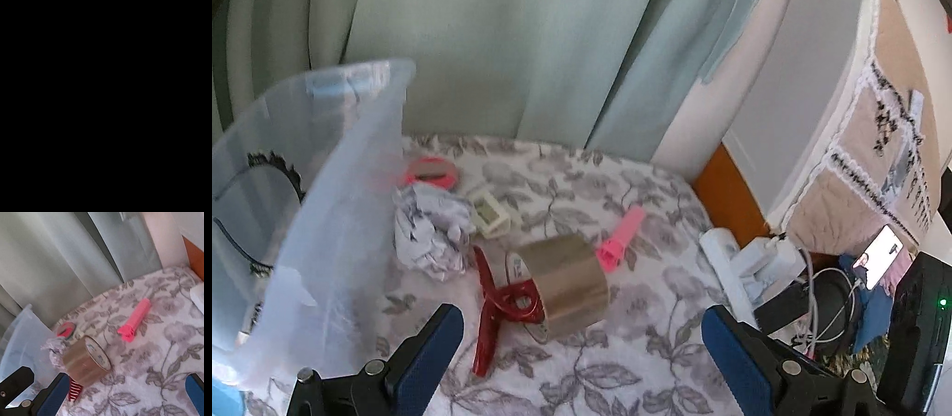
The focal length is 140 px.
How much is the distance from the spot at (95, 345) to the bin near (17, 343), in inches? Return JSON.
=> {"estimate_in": 7.7}
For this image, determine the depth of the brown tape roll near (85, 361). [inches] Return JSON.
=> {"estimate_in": 8.7}
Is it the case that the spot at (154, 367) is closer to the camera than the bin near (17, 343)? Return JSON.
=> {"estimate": true}
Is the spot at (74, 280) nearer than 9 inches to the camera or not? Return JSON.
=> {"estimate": false}
